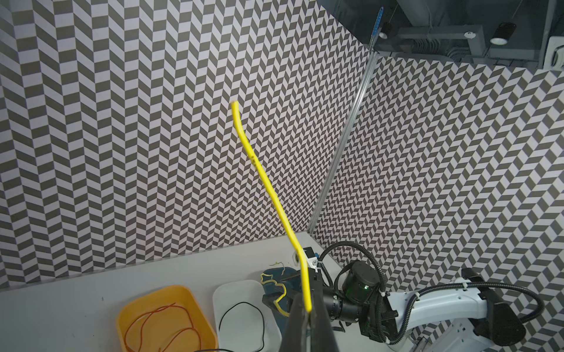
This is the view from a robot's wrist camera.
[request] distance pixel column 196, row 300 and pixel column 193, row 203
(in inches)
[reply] 11.8 in
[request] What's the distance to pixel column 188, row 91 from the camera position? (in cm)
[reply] 53.9 cm
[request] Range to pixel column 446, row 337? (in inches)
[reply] 17.8 in
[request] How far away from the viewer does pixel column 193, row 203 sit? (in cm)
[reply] 70.4 cm
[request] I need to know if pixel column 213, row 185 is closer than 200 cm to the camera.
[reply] Yes
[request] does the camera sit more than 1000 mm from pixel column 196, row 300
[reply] No
